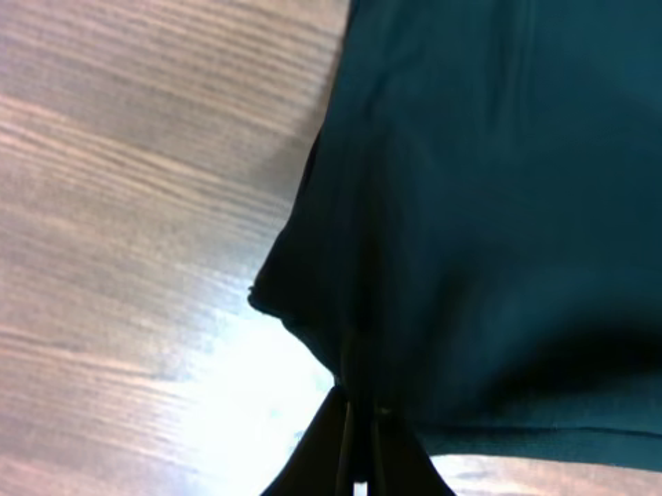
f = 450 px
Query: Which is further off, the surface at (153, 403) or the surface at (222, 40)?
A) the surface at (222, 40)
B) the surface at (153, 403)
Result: B
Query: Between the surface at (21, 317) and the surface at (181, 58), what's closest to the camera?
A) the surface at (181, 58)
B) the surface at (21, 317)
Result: A
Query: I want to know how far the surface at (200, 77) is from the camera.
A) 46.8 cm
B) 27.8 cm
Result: B
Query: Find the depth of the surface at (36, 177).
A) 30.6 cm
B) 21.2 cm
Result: A
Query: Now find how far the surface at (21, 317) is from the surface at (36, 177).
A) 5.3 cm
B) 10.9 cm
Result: B
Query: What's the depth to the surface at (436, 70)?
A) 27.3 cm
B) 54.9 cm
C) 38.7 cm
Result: A
